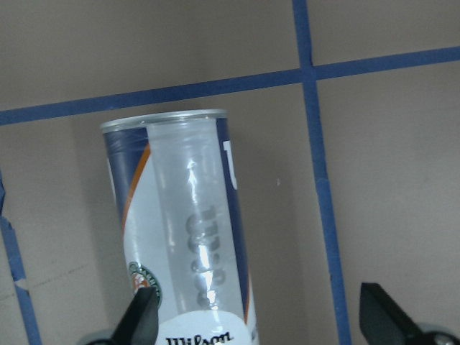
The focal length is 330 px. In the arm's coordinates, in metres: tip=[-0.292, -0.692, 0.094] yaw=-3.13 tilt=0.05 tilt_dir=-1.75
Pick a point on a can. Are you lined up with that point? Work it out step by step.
Can: at (175, 185)
Going straight down, the gripper lands at: (251, 268)
Error right in the image ≈ -0.040 m
Error up in the image ≈ 0.052 m
Image right, in the arm's axes = (cos(yaw), sin(yaw)) = (cos(-3.13), sin(-3.13)) = (-1.000, -0.012)
Image up, in the arm's axes = (-sin(yaw), cos(yaw)) = (0.012, -1.000)
Move = error right * image right + error up * image up = -0.040 * (-1.000, -0.012) + 0.052 * (0.012, -1.000) = (0.041, -0.052) m
Target = tip + move = (-0.292, -0.692) + (0.041, -0.052) = (-0.251, -0.744) m
Length of the move = sqrt(0.041^2 + (-0.052)^2) = 0.066 m
Lined up (within 0.02 m)? 0.066 >= 0.02, so no
